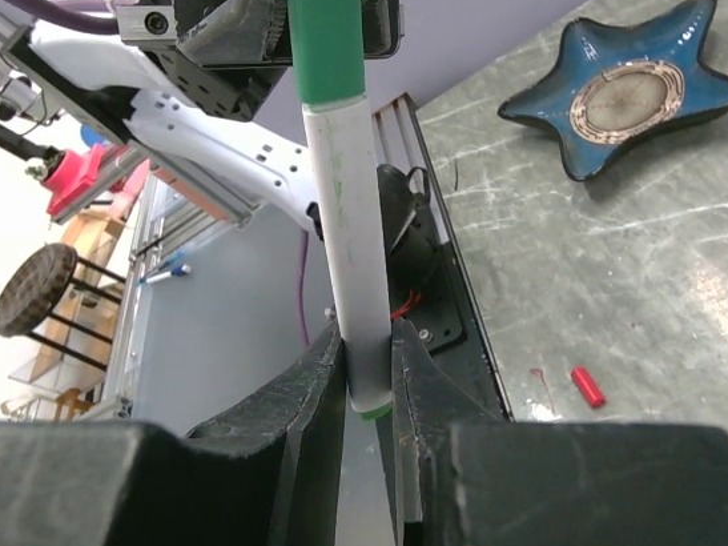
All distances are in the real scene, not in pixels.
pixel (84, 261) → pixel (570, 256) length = 177 cm.
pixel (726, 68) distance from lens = 45 cm.
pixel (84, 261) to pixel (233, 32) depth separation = 171 cm.
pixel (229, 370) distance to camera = 66 cm.
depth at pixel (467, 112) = 63 cm.
